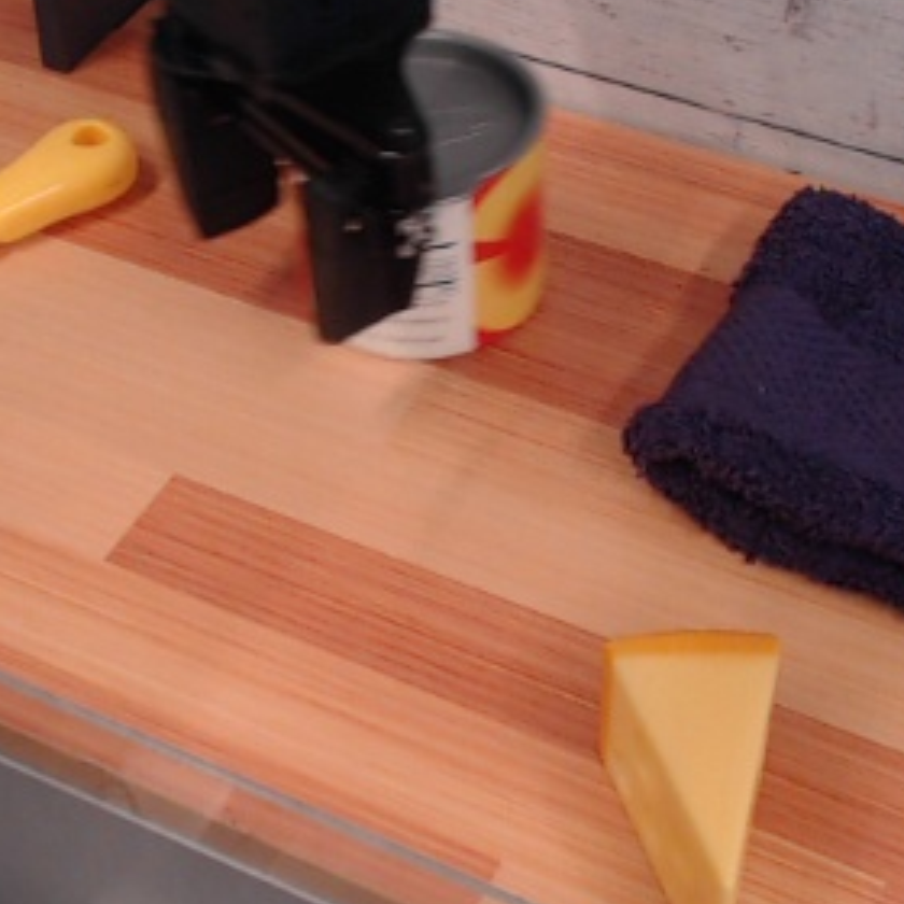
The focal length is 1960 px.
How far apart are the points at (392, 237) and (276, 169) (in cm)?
8.0
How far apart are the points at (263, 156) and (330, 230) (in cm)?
7.1
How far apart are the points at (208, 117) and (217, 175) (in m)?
0.02
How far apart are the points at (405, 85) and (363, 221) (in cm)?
3.1
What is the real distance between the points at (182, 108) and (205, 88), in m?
0.007
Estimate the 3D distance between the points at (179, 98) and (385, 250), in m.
0.06
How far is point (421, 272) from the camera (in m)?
0.46
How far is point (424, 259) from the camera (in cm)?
45.4
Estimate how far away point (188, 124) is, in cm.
47.3
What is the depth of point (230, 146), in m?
0.48
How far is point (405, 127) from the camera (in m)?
0.41
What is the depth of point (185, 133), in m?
0.47
